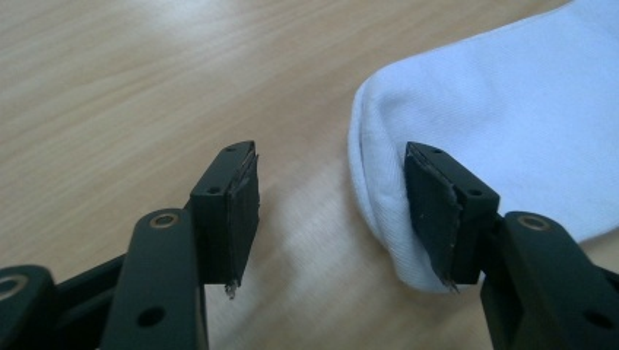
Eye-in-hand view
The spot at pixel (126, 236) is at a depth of 11.5 centimetres.
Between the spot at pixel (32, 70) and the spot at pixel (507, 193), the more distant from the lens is the spot at pixel (32, 70).
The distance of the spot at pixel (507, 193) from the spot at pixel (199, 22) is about 15.8 centimetres.
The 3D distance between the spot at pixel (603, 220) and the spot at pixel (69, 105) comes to 20.9 centimetres.
